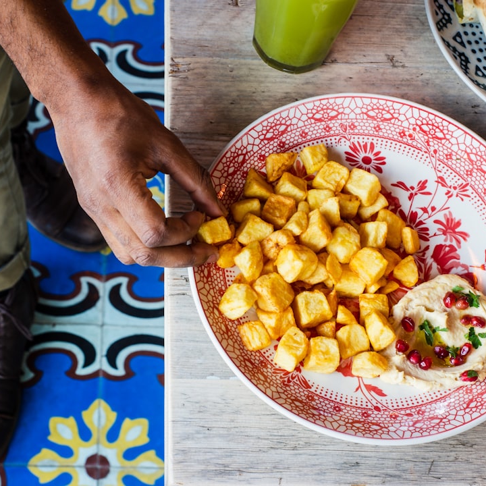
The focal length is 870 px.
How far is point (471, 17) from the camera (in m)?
0.791
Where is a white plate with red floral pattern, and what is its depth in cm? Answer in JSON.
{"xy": [452, 243], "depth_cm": 74.4}
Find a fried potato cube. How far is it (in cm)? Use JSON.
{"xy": [291, 349], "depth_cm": 67.2}
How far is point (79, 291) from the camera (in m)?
1.138
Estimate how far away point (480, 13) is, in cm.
77.5
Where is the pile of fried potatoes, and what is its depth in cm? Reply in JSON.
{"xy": [314, 262], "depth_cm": 69.1}
